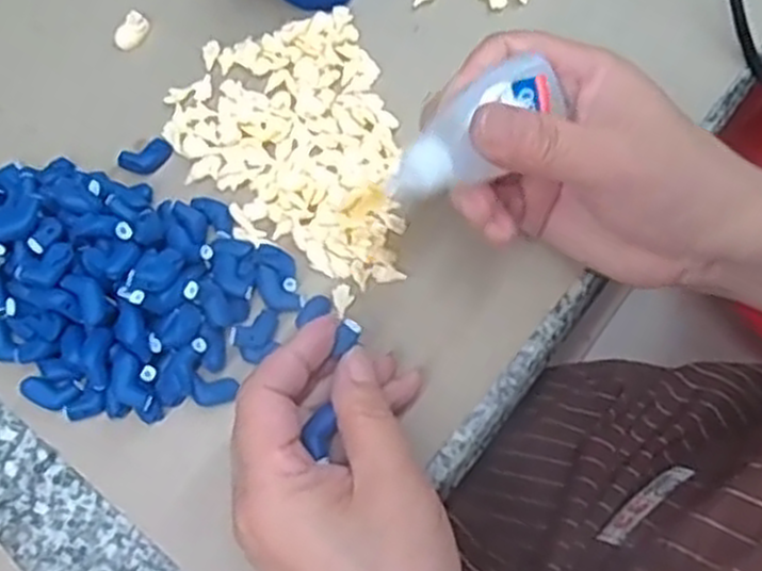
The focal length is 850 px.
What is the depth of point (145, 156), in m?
0.349
